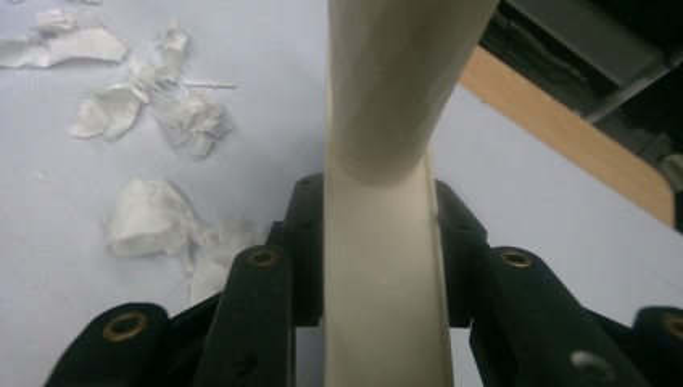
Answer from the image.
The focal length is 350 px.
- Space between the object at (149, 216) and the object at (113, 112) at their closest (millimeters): 30
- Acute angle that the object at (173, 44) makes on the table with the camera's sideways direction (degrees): 85
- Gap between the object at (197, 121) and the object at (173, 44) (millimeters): 11
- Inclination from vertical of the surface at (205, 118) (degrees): 89
